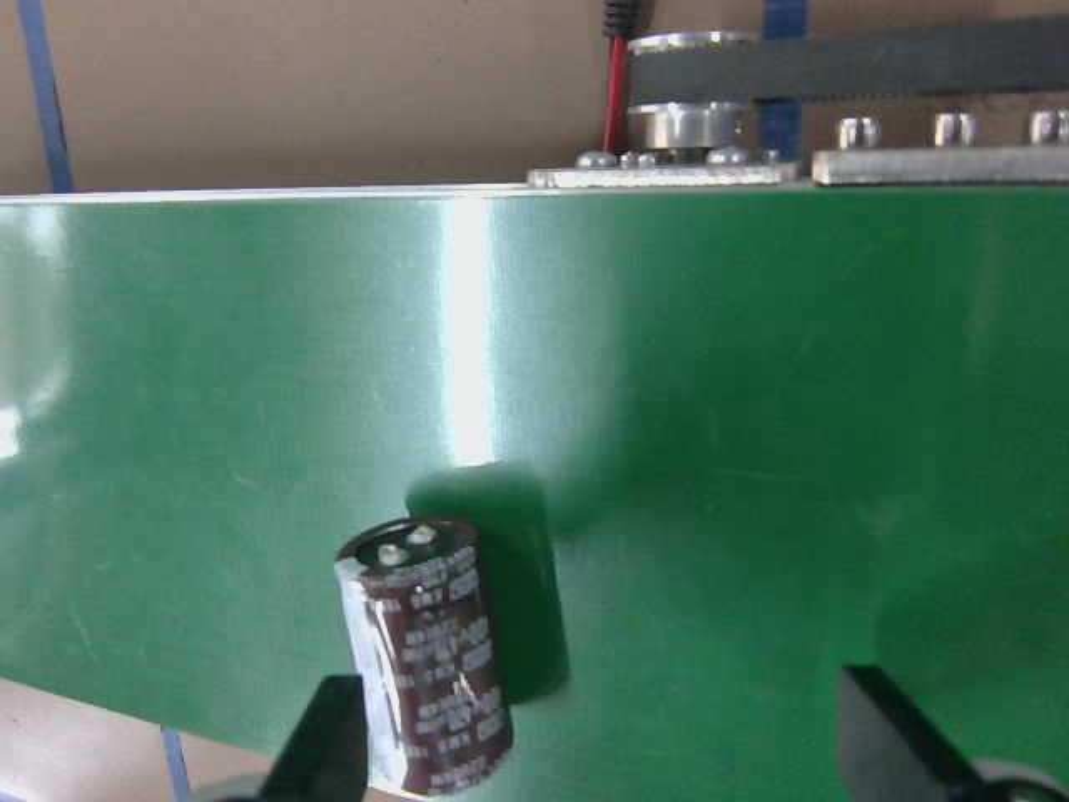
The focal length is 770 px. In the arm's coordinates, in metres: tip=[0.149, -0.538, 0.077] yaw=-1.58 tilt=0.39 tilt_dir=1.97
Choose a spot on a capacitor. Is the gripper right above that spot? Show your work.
Capacitor: pixel (413, 593)
Where the gripper would land: (609, 659)
Offset right in the image ≈ -0.033 m
Offset up in the image ≈ 0.023 m
Image right, in the arm's axes = (cos(yaw), sin(yaw)) = (cos(-1.58), sin(-1.58)) = (-0.009, -1.000)
Image up, in the arm's axes = (-sin(yaw), cos(yaw)) = (1.000, -0.009)
Move = offset right · image right + offset up · image up = -0.033 · (-0.009, -1.000) + 0.023 · (1.000, -0.009) = (0.023, 0.033) m
New position = tip + move = (0.149, -0.538) + (0.023, 0.033) = (0.172, -0.505) m
Length of the move = √(0.023² + 0.033²) = 0.040 m
Lined up (within 0.02 m)? 0.040 ≥ 0.02, so no
